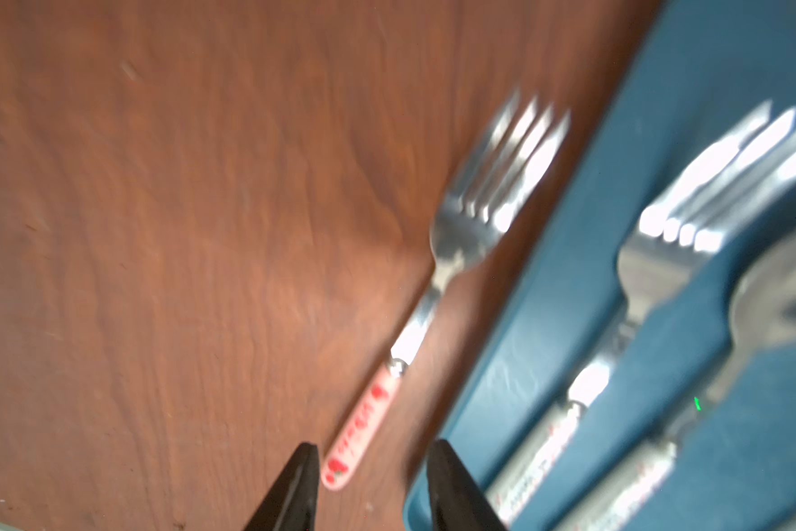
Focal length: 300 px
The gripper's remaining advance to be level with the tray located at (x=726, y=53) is 31 mm.
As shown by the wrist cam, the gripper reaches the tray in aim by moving up.
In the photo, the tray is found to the right of the gripper.
